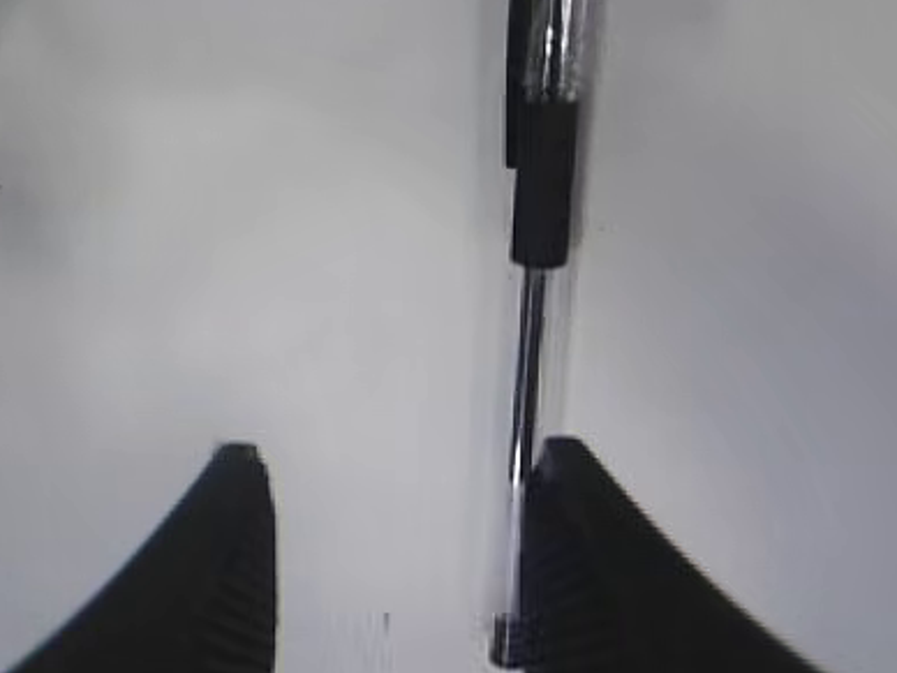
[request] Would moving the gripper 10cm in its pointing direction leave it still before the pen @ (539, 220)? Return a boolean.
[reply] False
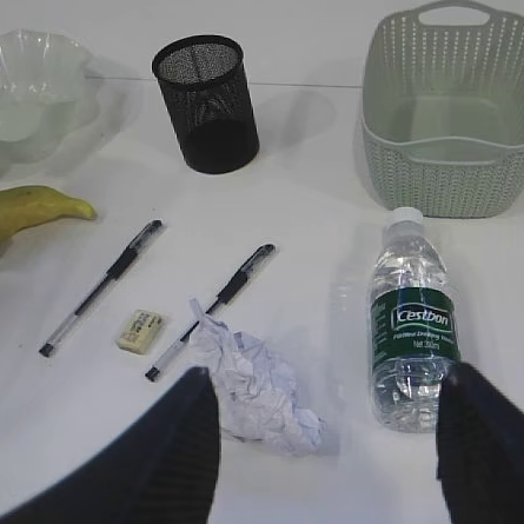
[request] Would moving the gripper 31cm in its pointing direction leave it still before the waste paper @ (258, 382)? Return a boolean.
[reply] False
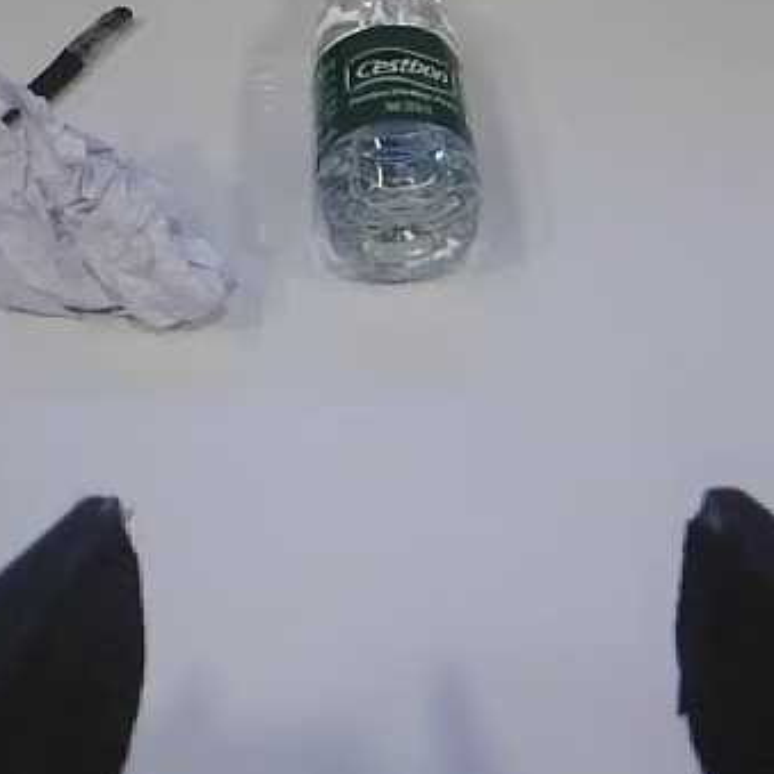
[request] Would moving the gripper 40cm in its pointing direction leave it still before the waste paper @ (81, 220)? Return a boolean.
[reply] False
